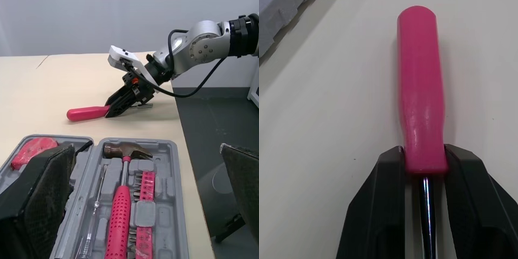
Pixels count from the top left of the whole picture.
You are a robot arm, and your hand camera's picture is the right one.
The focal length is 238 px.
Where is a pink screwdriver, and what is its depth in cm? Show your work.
Position in the image: (419, 87)
Opposite edges: (405, 142), (442, 139)
Apparent span = √((442 - 405)² + (142 - 139)²) = 37 px
Real span ≈ 1.4 cm
Distance = focal length × real span / apparent span = 238 × 1.4 / 37 = 9.0 cm
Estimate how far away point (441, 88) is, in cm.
9.9
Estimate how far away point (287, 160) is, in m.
0.10
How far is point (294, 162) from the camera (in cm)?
9.9
